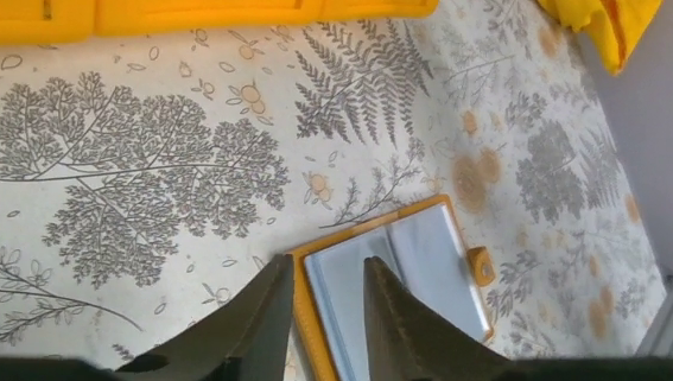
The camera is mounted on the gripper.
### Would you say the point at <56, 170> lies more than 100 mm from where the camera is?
Yes

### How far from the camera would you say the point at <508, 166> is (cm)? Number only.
43.9

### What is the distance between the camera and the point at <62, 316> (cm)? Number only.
18.1

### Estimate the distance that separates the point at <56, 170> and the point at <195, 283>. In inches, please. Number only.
2.8

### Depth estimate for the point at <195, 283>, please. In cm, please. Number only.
21.9

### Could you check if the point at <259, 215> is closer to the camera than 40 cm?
Yes

